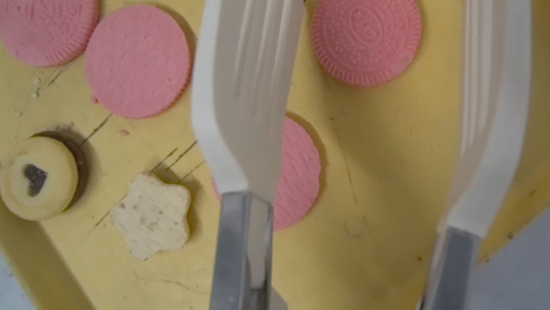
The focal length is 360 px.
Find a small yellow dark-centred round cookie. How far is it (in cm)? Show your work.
Position in the image: (37, 169)
Opposite edges: (9, 209), (69, 149)
Size in the image = √((69 − 9)² + (209 − 149)²) = 85 px
Real size ≈ 3.1 cm
Depth = focal length × real size ÷ size in the image = 360 × 3.1 ÷ 85 = 13.1 cm
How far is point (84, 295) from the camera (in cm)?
14.6
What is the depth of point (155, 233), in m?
0.14
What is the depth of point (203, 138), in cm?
7.4
